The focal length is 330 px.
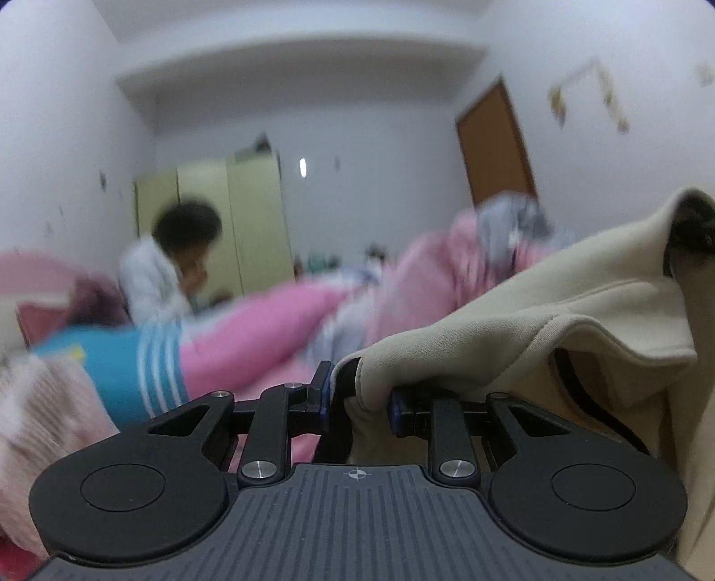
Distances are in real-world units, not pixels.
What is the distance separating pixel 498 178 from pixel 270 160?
1.637 m

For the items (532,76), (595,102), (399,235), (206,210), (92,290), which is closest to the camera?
(92,290)

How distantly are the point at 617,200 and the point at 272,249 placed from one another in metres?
2.017

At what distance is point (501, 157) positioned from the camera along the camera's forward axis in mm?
2139

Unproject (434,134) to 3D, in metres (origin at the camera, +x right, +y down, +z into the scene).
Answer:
(0.648, -1.380, 2.586)

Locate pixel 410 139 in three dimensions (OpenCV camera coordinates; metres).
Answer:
(0.438, -1.306, 2.557)

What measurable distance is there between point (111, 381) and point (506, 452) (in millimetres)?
545

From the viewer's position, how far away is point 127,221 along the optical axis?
171.7 centimetres

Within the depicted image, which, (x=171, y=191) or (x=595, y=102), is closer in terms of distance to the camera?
(x=595, y=102)

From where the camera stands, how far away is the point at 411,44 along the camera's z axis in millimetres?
1797

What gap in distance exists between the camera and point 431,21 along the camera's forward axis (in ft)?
5.611

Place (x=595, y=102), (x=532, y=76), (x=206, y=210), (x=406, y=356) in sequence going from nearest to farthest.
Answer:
(x=406, y=356)
(x=206, y=210)
(x=595, y=102)
(x=532, y=76)

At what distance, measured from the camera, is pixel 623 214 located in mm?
1260

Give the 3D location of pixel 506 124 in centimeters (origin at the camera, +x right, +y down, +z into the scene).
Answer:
(103.8, -120.4, 197.5)

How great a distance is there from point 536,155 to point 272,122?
6.477 ft

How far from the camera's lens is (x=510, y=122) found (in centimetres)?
193.0

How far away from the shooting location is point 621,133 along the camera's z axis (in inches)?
43.59

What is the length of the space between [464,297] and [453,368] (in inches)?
22.59

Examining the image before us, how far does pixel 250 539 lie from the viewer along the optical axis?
0.144 feet

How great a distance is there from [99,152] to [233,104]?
1298mm

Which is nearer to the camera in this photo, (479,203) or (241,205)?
(241,205)

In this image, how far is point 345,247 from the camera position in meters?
2.502

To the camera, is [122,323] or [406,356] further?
[122,323]
